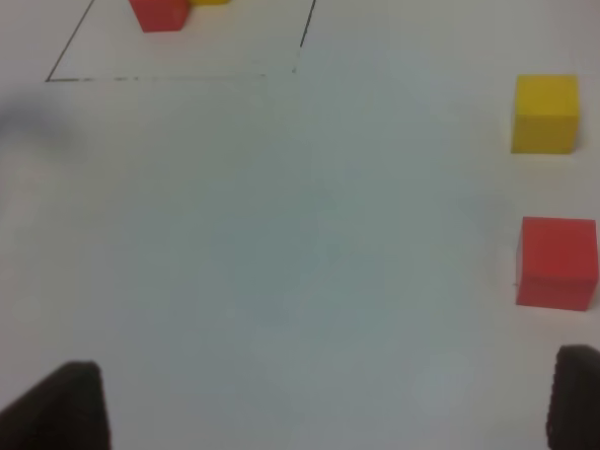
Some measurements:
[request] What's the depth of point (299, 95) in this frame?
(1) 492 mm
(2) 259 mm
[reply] 1
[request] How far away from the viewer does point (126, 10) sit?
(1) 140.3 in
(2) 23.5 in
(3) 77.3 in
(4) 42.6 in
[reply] 2
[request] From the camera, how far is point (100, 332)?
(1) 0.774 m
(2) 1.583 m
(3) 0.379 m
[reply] 3
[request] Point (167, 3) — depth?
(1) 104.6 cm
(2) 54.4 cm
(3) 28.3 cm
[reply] 2
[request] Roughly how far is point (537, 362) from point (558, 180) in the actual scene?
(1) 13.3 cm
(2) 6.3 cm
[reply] 1
